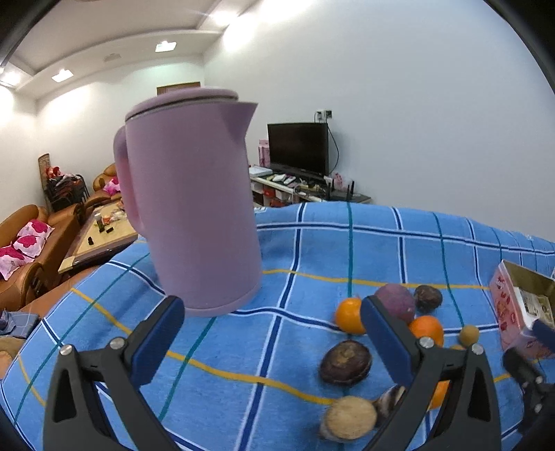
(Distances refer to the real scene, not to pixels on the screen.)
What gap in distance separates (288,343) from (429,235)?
0.264m

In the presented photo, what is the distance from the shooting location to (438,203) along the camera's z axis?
103.4cm

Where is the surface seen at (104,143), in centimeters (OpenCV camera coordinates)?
(-307.6, -172.8, 269.5)

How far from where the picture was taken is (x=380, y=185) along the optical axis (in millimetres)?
1371

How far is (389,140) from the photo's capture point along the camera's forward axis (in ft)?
3.888

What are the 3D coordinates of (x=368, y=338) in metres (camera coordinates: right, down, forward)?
(0.097, 0.102, 0.180)

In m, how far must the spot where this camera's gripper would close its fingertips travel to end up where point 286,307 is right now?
0.095

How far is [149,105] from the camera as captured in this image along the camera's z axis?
12.5 centimetres

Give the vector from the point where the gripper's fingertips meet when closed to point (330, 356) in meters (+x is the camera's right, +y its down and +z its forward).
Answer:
(0.049, 0.065, 0.023)

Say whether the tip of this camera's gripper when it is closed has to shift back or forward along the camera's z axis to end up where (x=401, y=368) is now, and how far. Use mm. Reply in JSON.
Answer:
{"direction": "back", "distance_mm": 69}

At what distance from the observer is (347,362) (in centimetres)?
14.2

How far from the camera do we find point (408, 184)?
1181 mm

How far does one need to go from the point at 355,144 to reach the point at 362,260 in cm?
146.9

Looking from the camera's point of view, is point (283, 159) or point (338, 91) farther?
point (283, 159)

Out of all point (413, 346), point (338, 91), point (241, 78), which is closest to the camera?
point (413, 346)

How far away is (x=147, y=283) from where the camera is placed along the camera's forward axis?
9.90 inches

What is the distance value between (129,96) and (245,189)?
172.66 inches

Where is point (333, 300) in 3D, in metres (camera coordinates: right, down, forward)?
(0.071, 0.073, 0.229)

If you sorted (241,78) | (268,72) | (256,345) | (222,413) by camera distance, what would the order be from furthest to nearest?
(241,78) → (268,72) → (256,345) → (222,413)

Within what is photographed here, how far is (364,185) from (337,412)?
1.633 metres

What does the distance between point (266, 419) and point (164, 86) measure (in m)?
4.639

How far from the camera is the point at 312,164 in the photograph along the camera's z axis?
171.2cm

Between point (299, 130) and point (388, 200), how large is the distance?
37.31 inches

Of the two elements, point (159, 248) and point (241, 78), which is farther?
point (241, 78)

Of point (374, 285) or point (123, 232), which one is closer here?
point (374, 285)

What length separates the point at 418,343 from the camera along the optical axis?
63 mm

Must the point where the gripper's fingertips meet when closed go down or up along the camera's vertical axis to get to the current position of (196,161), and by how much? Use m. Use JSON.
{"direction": "up", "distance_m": 0.096}
